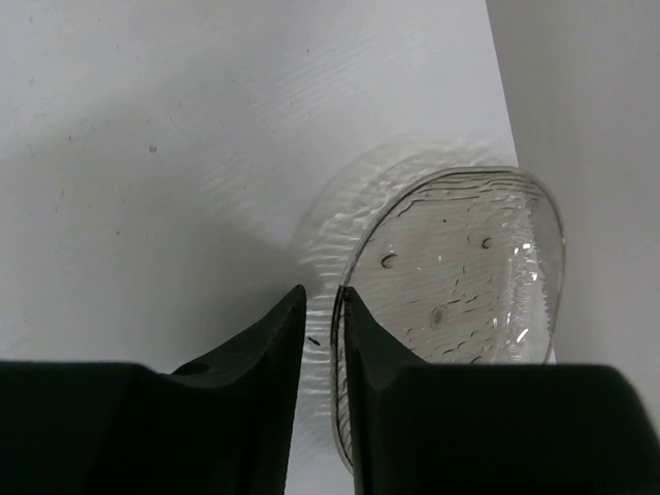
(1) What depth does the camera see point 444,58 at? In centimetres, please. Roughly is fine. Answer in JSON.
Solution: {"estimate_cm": 17}
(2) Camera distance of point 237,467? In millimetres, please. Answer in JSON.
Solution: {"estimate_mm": 60}
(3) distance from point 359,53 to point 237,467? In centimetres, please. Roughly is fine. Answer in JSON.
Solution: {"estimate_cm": 13}
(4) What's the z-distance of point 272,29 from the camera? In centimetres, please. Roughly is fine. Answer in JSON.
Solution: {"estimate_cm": 13}
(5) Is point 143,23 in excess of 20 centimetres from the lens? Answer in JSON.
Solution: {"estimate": false}
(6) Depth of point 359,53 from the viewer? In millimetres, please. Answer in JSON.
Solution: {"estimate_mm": 144}
